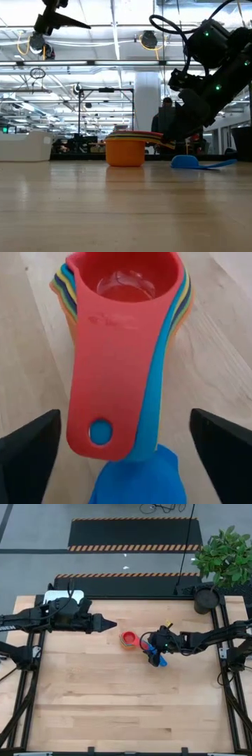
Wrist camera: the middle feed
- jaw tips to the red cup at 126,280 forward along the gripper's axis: 0.07m
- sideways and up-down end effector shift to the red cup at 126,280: right by 0.00m, then up by 0.06m
